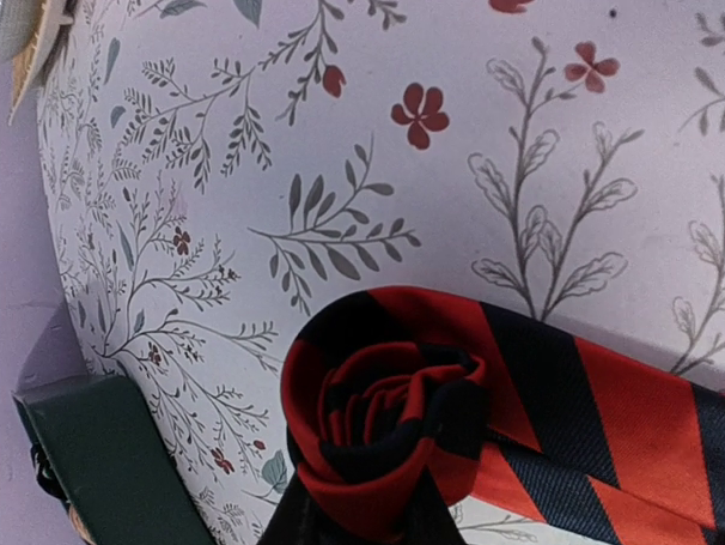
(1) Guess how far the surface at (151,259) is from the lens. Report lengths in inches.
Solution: The surface at (151,259) sits about 7.9 inches away.
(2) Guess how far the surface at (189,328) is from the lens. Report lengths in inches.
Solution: The surface at (189,328) sits about 7.5 inches away.
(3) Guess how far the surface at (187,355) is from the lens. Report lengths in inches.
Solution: The surface at (187,355) sits about 7.8 inches away.
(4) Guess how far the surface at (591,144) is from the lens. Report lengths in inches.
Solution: The surface at (591,144) sits about 3.1 inches away.
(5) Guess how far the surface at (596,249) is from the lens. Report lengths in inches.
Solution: The surface at (596,249) sits about 3.3 inches away.
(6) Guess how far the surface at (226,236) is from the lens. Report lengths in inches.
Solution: The surface at (226,236) sits about 6.2 inches away.
